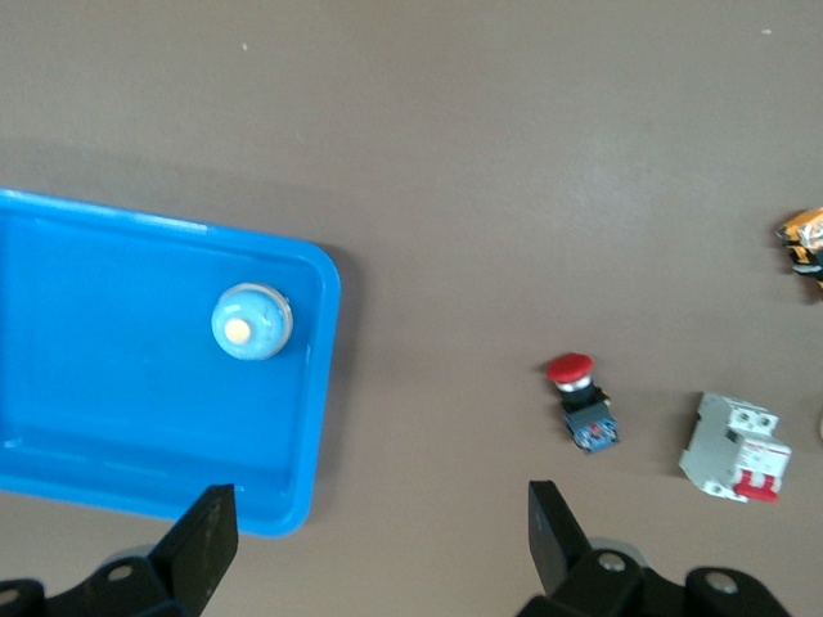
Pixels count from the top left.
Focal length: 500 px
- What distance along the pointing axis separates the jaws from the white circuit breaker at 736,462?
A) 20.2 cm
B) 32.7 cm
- A)
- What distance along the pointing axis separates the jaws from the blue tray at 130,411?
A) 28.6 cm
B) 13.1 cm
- A)
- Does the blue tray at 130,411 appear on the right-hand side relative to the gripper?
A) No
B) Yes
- A)
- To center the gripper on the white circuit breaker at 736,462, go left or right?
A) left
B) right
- B)
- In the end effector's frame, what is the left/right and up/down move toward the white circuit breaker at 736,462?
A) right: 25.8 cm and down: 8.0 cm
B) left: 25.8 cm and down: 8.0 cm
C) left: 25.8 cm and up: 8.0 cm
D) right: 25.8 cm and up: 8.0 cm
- A)
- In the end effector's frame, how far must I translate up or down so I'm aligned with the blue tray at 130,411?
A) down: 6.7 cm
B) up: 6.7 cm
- A)
